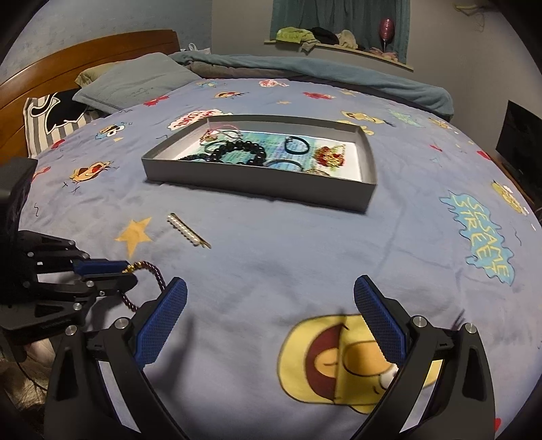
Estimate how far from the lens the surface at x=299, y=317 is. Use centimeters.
12.6cm
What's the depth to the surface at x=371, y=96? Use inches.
32.4in
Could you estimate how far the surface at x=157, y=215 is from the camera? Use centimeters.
20.2cm
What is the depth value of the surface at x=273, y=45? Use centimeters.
165.3cm
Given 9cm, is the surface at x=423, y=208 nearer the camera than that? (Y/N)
N
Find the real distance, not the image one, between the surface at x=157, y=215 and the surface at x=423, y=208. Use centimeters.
30.5cm
